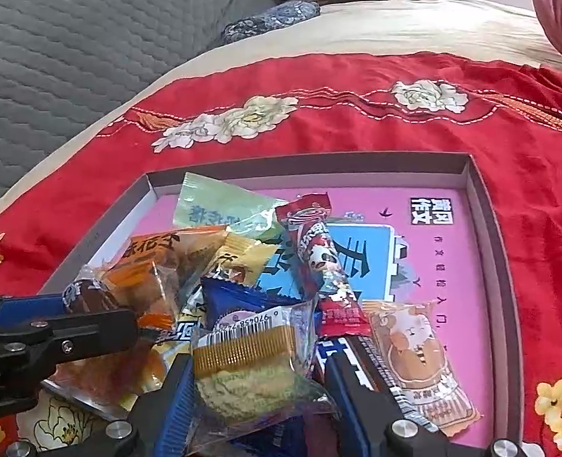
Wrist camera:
Give me the depth of pixel 232,41.
Approximately 1110 mm
Which of these two is further from the camera: pixel 290,47, pixel 28,192?
Pixel 290,47
Work out how far pixel 232,41 is from pixel 372,9.
Approximately 554 mm
Depth reading at pixel 372,9?
Approximately 1138 mm
Please tell me the depth of pixel 320,4 as seen from the camera.
Approximately 1520 mm
the depth at pixel 262,347?
Approximately 104 mm
depth of pixel 96,189
Approximately 396 mm
